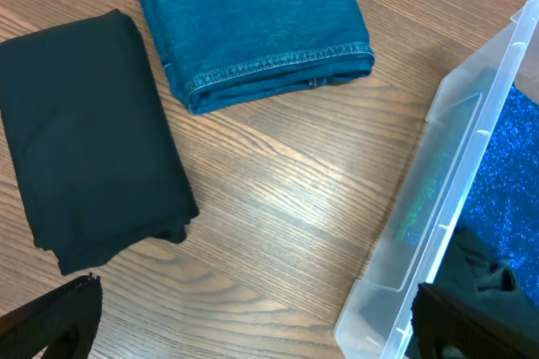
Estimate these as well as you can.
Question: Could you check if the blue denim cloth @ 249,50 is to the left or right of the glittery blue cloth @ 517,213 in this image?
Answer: left

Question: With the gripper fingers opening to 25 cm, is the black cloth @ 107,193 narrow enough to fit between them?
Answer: yes

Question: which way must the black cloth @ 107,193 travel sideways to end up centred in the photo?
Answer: right

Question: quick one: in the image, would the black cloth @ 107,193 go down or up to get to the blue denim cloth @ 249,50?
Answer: up

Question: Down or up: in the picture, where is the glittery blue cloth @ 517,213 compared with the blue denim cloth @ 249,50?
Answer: down

